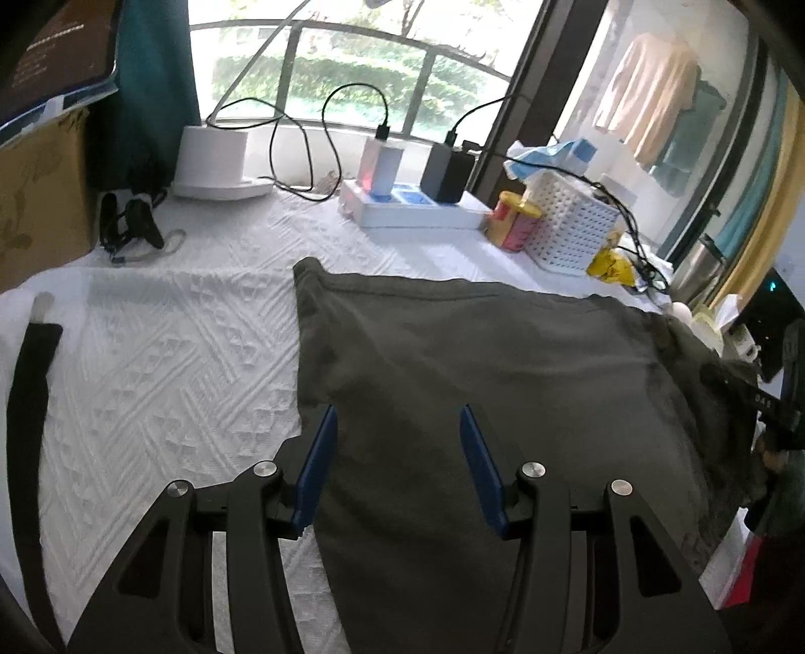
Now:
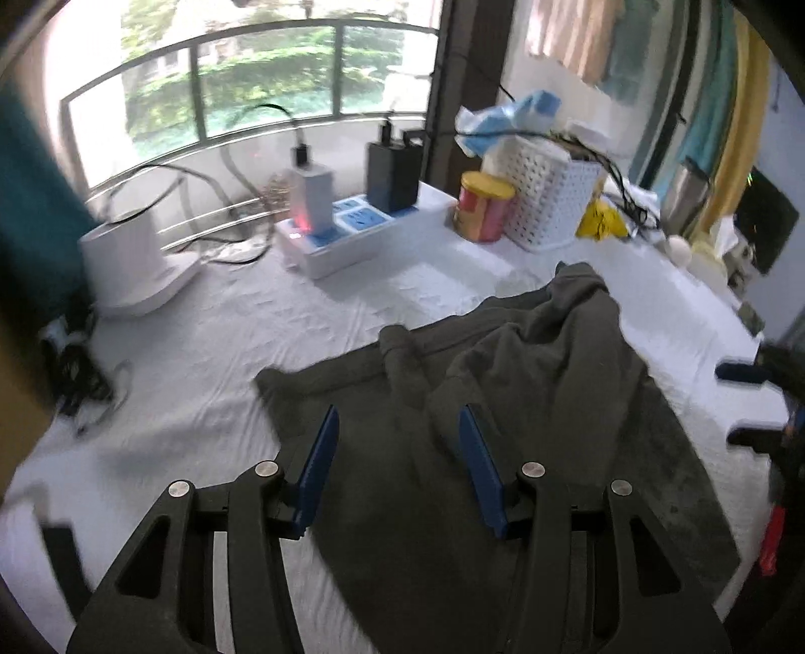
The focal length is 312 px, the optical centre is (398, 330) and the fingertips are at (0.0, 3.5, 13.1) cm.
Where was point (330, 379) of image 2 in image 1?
[355, 285]
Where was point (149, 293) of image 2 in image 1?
[225, 186]
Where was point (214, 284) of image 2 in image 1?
[278, 206]
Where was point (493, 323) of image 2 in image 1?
[492, 291]
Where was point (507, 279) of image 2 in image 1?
[517, 279]
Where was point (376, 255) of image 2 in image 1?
[416, 228]
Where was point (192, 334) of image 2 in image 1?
[248, 230]
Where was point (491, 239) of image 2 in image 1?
[512, 248]
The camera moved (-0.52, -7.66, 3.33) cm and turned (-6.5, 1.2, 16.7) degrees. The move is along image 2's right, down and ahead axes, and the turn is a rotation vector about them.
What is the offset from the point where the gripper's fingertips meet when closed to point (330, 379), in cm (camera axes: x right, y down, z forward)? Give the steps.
Match in image 1: (355, 285)
Lens distortion: small
Without the rotation = (355, 285) rotated by (6.5, -1.2, -16.7) degrees = (331, 264)
Parallax in y = 264 − 379 = -115 px
Pixels from centre = 264 − 330 = -66 px
Depth = (focal length × move down − pixels from centre × move ahead) / parallax = (312 × (-7.66) − (-66) × 3.33) / (-115) = (-2389.92 − (-219.78)) / (-115) = -2170.14 / (-115) = 18.9 cm
Right of the camera = (x − centre x) × depth / focal length = (330 − 398) × 18.9 / 312 = -4.1 cm
Down from the camera = (y − centre y) × depth / focal length = (379 − 330) × 18.9 / 312 = 3.0 cm
Offset = (right, down, depth) − fingertips = (-4.1, 3.0, 18.9) − (0.0, 3.5, 13.1) = (-4.1, -0.5, 5.8) cm
If I closed now, would that point be between the fingertips? no
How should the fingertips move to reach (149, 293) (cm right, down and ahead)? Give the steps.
Match in image 1: (225, 186)
Lens distortion: too large to triangulate
Estimated depth ≈ 18.5 cm
Right of the camera ≈ -19.6 cm
Down from the camera ≈ -2.9 cm
Offset = (right, down, depth) − fingertips = (-19.6, -2.9, 18.5) − (0.0, 3.5, 13.1) = (-19.6, -6.4, 5.4) cm
If I closed now, would that point be between the fingertips? no
